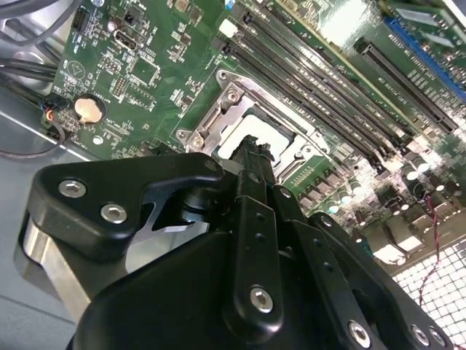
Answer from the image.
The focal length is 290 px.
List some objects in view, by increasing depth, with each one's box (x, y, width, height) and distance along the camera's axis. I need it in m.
- green expansion card: [386, 1, 80, 87]; 0.123 m
- black cable: [12, 0, 72, 47]; 0.142 m
- green computer motherboard: [52, 0, 414, 227]; 0.193 m
- red wire: [46, 109, 7, 12]; 0.199 m
- black cable: [0, 19, 60, 46]; 0.199 m
- black cable: [0, 58, 57, 17]; 0.209 m
- black cable: [0, 66, 54, 16]; 0.211 m
- black cable: [0, 120, 66, 40]; 0.214 m
- black cable: [0, 74, 44, 33]; 0.227 m
- red wire: [419, 197, 22, 109]; 0.230 m

